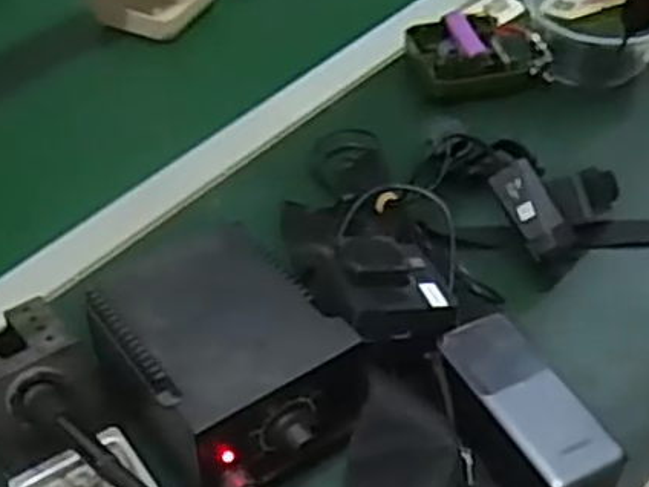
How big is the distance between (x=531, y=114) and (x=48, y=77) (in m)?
0.444

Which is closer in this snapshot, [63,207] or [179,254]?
[179,254]

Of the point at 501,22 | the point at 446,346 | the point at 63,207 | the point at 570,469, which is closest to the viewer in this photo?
the point at 570,469

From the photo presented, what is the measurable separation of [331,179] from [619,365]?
10.79 inches

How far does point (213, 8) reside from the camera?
38.48 inches

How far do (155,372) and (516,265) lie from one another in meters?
0.293

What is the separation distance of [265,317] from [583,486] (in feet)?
0.671

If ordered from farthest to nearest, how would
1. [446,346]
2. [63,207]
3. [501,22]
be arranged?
[501,22] > [63,207] > [446,346]

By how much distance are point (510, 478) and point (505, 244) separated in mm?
216

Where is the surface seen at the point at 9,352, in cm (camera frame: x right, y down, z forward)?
(-18.3, 6.4, 55.5)

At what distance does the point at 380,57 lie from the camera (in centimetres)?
87.9

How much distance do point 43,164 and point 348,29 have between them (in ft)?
1.149

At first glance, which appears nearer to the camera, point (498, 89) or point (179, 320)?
point (179, 320)

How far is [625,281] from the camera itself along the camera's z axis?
2.308 ft

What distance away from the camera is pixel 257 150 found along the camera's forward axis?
803mm

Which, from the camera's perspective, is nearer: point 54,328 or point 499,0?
point 54,328

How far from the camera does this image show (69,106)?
0.888 m

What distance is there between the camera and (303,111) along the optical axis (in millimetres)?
834

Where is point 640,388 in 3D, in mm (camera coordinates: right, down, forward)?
(209, 96, 621)

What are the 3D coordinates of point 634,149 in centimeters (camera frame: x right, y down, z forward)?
(26.9, -8.1, 83.4)

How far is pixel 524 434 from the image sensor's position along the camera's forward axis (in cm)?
53.8

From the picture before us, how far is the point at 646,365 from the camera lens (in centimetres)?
64.4

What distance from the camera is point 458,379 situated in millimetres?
566
